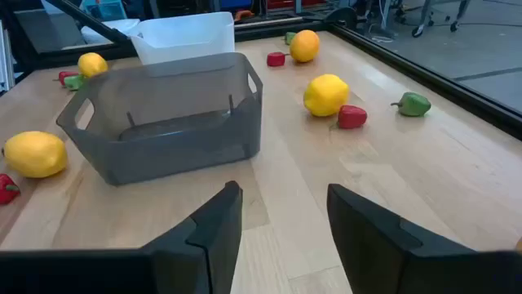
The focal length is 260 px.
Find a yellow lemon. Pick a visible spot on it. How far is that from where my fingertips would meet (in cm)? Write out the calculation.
Where the fingertips would meet: at (288, 192), depth: about 10.9 cm
Yellow lemon: at (35, 153), depth: about 27.3 cm
Forward = object depth - fingertip depth = 27.3 - 10.9 = 16.4 cm
Right of the fingertips: about -24.9 cm
Down from the fingertips: about -1.2 cm
Distance = sqrt(forward^2 + right^2 + down^2) = sqrt(16.4^2 + (-24.9)^2 + (-1.2)^2) = 29.8 cm
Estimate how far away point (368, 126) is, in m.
0.337
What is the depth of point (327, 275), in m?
0.191
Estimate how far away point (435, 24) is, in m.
3.567
